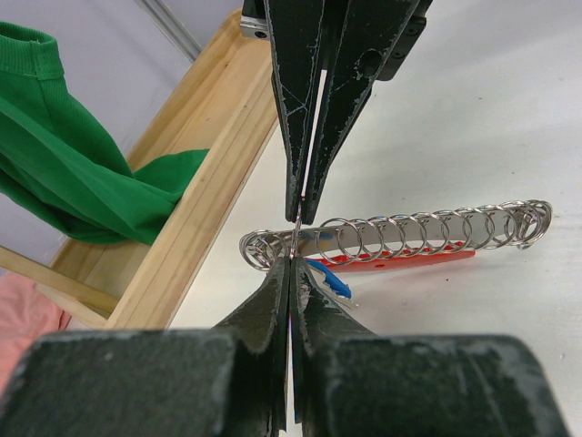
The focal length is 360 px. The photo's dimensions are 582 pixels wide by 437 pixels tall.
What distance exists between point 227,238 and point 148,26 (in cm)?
62.1

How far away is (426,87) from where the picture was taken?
1.082ft

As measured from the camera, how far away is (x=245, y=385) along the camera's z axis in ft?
0.132

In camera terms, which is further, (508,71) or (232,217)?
(232,217)

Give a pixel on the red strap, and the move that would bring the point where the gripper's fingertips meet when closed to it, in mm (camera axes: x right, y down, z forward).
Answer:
(413, 264), offset (81, 12, 88)

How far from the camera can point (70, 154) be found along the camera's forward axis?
0.277 metres

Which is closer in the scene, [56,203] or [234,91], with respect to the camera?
[56,203]

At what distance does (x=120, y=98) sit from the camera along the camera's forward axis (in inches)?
26.87

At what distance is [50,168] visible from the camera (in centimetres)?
31.7

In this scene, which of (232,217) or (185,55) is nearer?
(232,217)

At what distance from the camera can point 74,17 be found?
62.3 centimetres

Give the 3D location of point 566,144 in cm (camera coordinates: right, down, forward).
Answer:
(17.6, -4.8, 22.9)

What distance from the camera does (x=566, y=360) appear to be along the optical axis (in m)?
0.170

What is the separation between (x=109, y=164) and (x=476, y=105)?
1.056 ft

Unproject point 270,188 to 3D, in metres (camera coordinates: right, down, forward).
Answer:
(-0.027, -0.030, 0.376)

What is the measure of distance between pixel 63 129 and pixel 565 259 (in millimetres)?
357

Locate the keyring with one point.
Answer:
(400, 235)

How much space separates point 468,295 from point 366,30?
0.547ft

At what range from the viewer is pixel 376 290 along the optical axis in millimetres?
244
